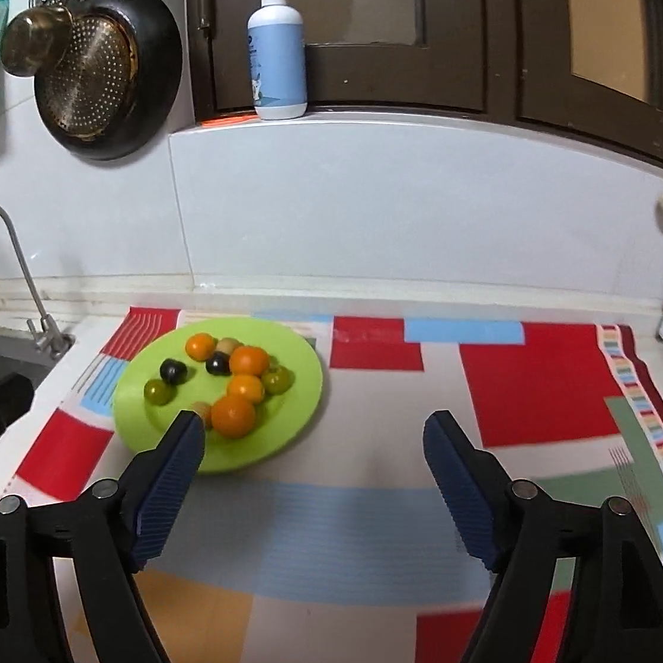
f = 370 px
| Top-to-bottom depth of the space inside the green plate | 0.016 metres |
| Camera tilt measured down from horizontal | 37° |
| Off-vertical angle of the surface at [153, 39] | 1° |
